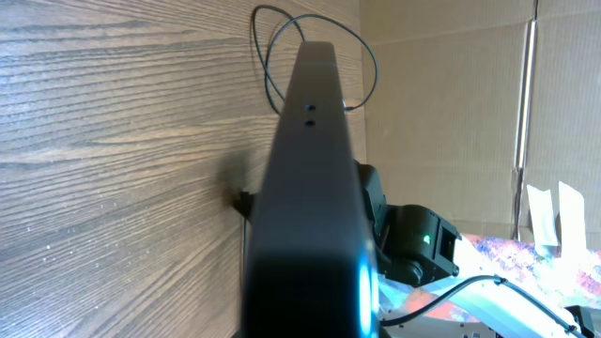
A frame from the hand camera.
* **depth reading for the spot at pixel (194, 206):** 406 millimetres
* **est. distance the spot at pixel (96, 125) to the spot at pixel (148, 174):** 75 millimetres
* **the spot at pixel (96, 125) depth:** 295 millimetres
